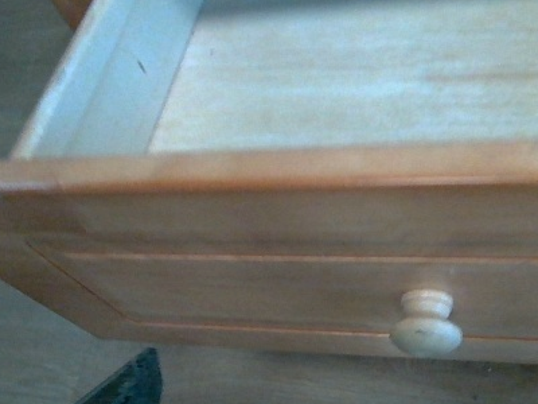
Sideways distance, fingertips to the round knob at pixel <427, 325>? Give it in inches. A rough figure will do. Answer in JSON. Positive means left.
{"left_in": -1}
